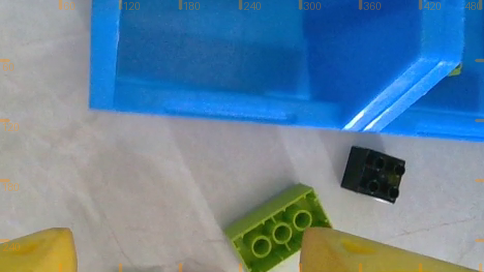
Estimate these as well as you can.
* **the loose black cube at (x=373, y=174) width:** 3.8 centimetres
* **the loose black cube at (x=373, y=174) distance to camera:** 27.6 centimetres
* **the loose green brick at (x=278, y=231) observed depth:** 26.7 centimetres
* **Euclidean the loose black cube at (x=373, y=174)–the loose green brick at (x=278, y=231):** 7.7 centimetres
